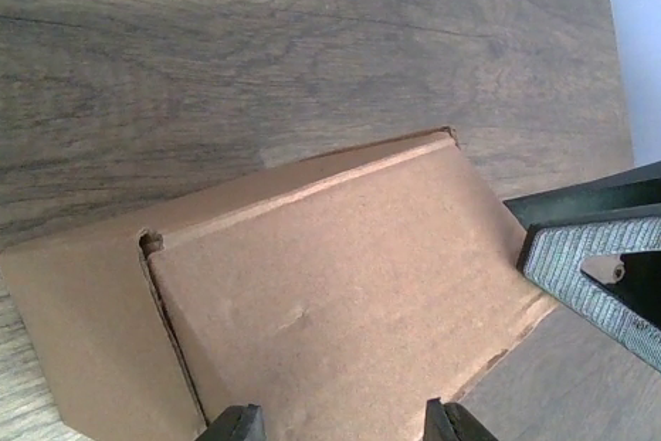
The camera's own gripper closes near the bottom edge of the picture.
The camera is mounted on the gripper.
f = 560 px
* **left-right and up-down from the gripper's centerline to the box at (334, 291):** Left by 0 cm, up by 1 cm.
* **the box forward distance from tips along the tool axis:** 3 cm.
